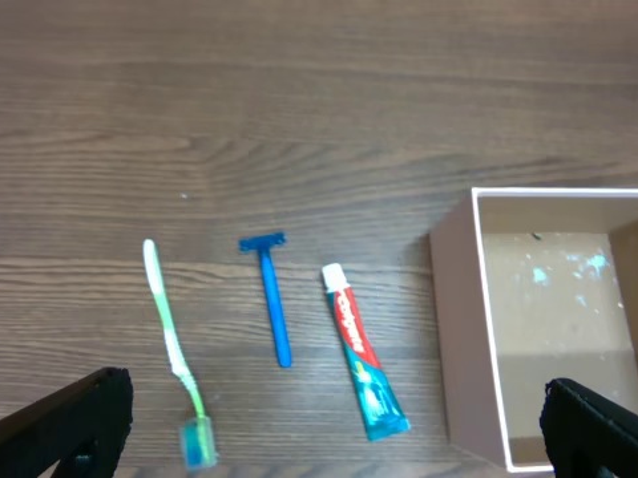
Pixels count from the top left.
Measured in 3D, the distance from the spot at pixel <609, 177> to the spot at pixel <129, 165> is 47.8 centimetres.
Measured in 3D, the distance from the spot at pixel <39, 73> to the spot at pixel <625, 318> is 60.8 centimetres.
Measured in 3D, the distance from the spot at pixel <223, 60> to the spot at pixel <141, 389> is 32.2 centimetres.
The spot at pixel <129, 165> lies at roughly 40.5 centimetres from the camera.
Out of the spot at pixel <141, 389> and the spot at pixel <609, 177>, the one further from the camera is the spot at pixel <609, 177>.
